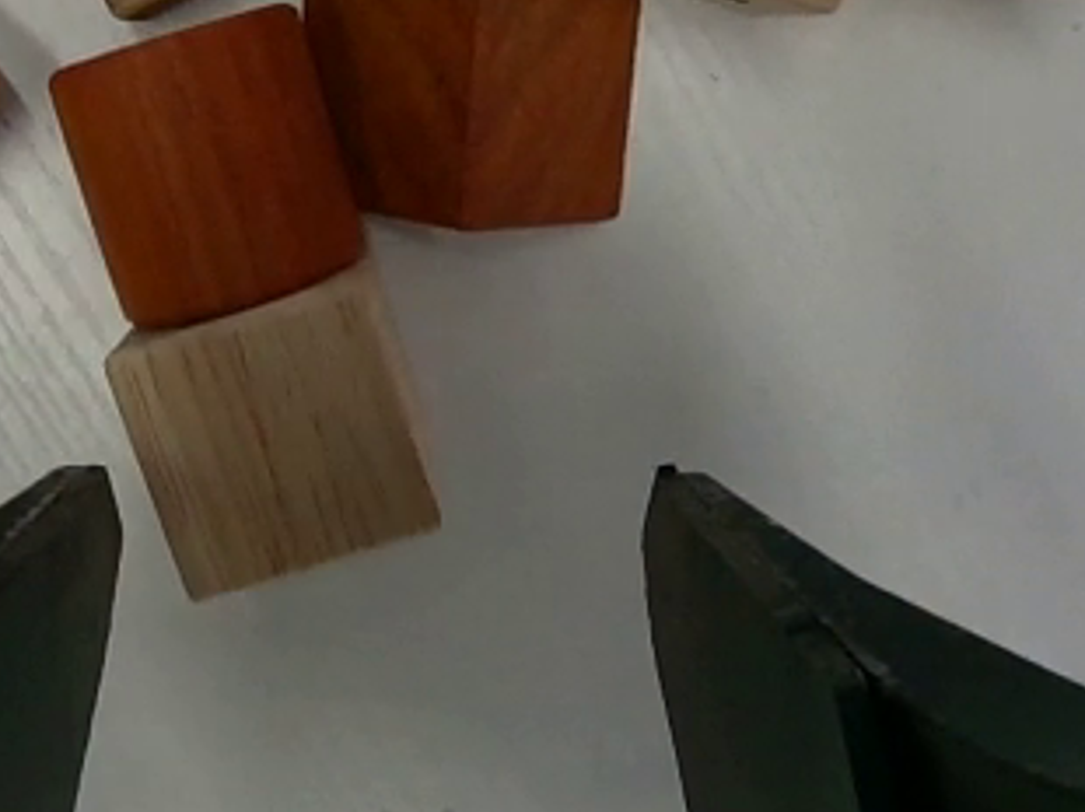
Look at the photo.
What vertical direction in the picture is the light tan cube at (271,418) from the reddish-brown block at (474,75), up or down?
Down.
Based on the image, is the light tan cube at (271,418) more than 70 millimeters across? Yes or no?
No.
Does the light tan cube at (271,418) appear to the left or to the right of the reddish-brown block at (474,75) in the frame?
Left.
